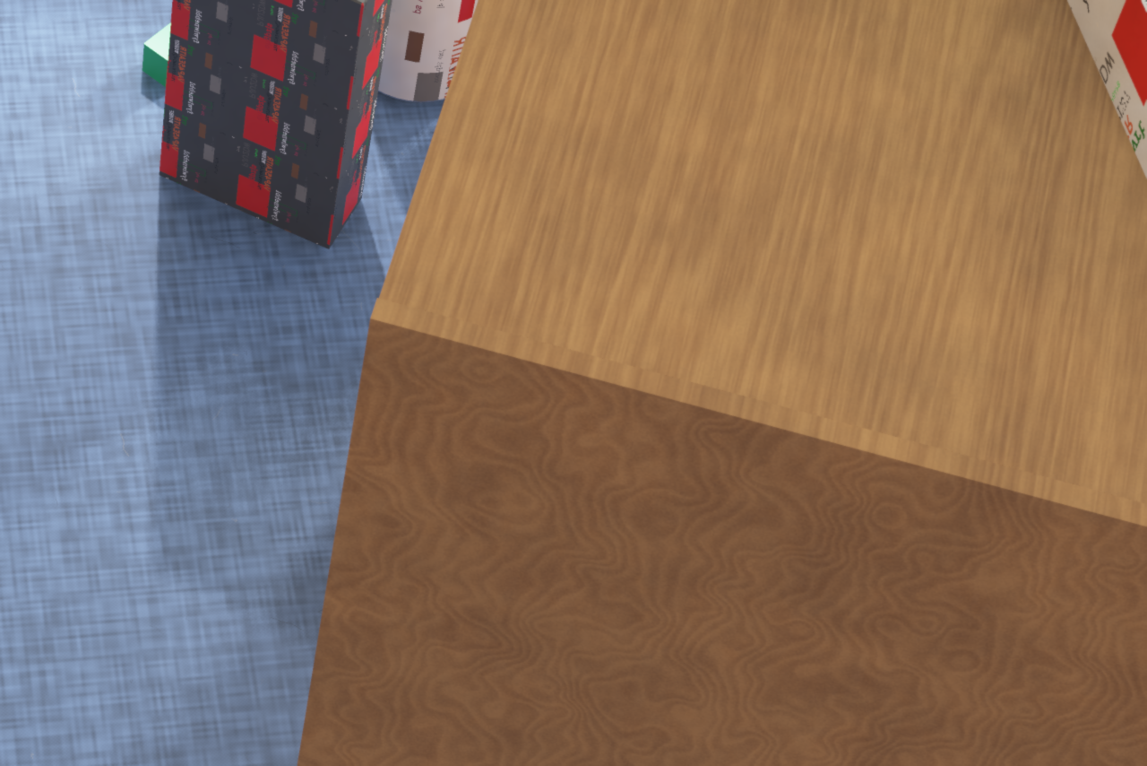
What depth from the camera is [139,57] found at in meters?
1.737

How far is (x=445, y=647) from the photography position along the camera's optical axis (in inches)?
45.44

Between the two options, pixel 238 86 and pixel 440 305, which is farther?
pixel 238 86

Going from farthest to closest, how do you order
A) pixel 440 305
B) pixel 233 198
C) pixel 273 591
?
pixel 233 198, pixel 273 591, pixel 440 305

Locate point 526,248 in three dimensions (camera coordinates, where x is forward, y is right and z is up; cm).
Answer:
(104.8, -1.5, 4.3)

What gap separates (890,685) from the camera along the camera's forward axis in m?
1.114

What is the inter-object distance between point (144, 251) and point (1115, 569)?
2.442ft

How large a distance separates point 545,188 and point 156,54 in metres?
0.691

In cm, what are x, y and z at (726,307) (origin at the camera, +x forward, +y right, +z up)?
(104.6, 4.9, 2.4)

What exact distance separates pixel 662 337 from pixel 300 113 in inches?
23.95

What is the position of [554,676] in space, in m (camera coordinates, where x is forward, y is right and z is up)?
(1.154, -0.007, -0.104)

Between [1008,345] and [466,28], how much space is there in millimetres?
703

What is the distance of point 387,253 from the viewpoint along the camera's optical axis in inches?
66.23

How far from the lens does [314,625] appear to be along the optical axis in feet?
5.054

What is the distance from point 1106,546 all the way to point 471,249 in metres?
0.222

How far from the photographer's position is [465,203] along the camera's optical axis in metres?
1.055

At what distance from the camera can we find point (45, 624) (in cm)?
151.9

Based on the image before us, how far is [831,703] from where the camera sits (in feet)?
3.707

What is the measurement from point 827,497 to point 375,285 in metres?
0.659

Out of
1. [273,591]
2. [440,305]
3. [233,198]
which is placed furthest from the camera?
[233,198]

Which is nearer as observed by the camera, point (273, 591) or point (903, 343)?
point (903, 343)

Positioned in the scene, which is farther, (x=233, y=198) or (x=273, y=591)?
(x=233, y=198)

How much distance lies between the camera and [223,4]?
1.573m
